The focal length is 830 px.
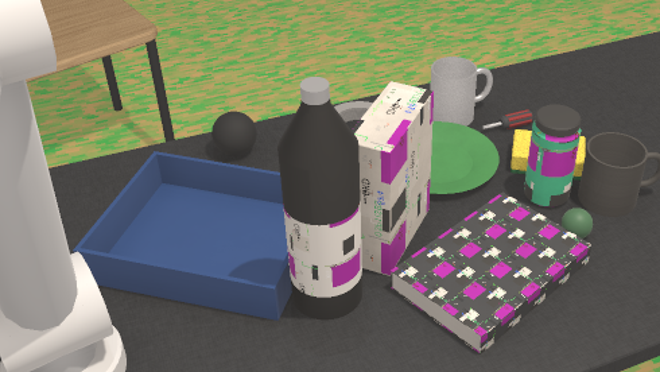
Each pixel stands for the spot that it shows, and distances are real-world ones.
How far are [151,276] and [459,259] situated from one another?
15.04 inches

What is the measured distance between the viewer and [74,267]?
2.965 ft

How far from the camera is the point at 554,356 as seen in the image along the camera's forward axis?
3.151 feet

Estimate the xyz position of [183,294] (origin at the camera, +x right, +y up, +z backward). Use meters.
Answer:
(-0.178, -0.133, -1.053)

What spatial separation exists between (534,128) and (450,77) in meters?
0.268

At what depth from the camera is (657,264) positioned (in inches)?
42.00

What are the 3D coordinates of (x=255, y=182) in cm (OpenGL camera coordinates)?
(-10.3, 0.5, -118.5)

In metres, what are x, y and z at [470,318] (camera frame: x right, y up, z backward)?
(0.166, -0.157, -0.972)

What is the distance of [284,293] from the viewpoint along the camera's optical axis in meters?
1.037

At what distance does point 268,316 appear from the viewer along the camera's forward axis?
3.377 ft

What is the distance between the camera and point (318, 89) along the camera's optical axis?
856mm

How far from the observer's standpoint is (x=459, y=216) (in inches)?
45.72

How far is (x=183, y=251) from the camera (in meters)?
1.129

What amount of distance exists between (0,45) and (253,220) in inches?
24.54

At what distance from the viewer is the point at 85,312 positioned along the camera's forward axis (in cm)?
88.9

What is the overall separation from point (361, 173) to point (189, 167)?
1.051 feet
